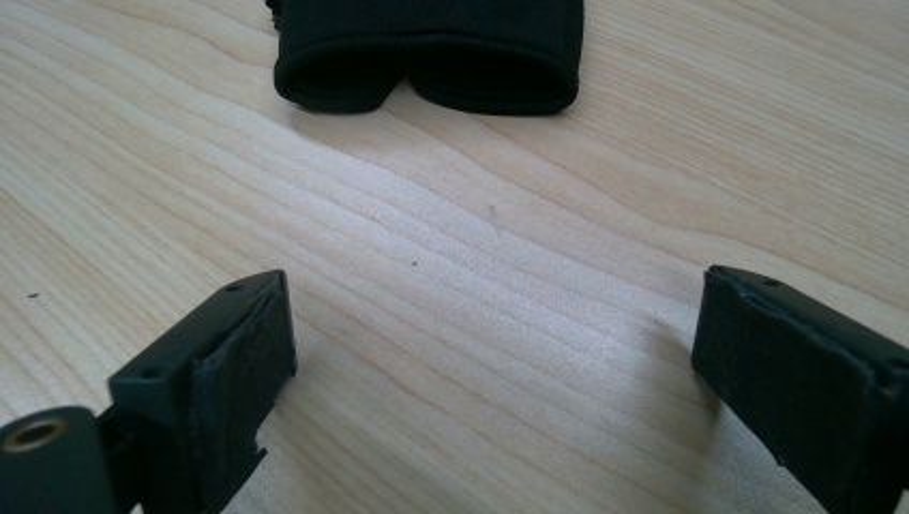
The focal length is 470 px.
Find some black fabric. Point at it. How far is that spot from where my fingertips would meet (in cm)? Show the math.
Where the fingertips would meet: pixel (490, 283), depth ≈ 11.2 cm
Black fabric: pixel (335, 33), depth ≈ 11.8 cm
Ahead = object depth - fingertip depth = 11.8 - 11.2 = 0.6 cm
Right of the fingertips ≈ -3.9 cm
Down from the fingertips ≈ -6.3 cm
Distance = sqrt(ahead^2 + right^2 + down^2) = sqrt(0.6^2 + (-3.9)^2 + (-6.3)^2) = 7.4 cm
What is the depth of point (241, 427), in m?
0.067
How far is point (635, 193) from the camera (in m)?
0.121
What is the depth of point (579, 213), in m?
0.119
